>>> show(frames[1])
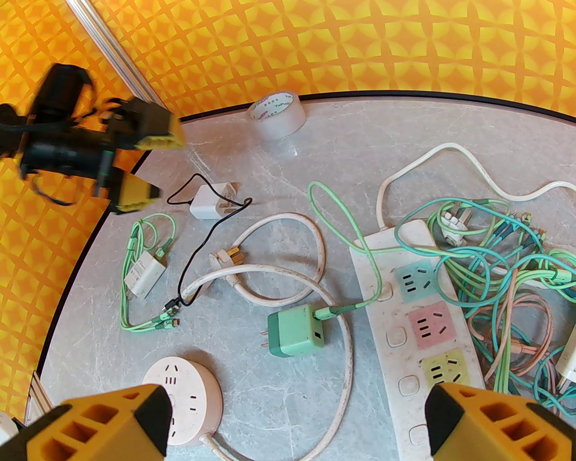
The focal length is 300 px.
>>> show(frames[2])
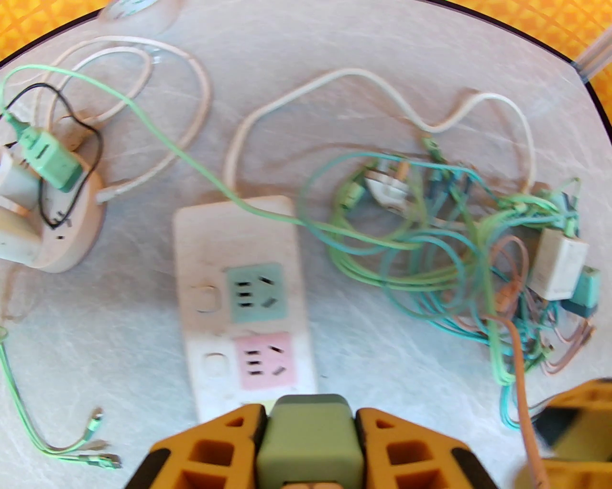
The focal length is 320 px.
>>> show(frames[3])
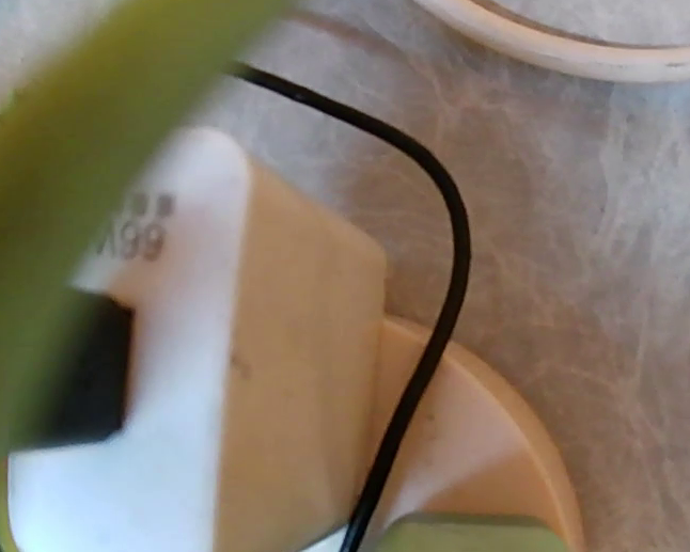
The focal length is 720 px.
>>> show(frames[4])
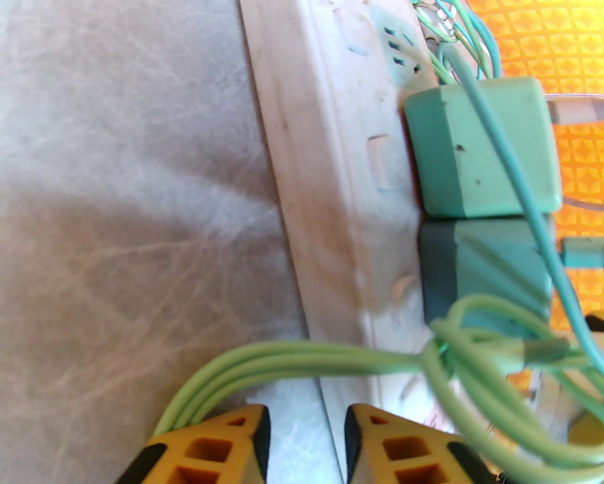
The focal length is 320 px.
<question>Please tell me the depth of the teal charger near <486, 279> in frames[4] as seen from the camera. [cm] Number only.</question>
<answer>8.5</answer>
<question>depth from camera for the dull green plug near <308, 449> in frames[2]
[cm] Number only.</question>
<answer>6.1</answer>
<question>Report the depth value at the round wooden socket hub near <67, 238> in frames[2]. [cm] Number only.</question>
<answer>18.5</answer>
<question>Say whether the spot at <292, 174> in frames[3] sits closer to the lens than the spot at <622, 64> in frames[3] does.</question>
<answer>No</answer>
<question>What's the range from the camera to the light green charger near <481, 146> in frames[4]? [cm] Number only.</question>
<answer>7.7</answer>
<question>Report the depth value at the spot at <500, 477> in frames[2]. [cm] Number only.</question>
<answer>20.6</answer>
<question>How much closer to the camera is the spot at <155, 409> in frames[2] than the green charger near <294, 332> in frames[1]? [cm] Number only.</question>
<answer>6.2</answer>
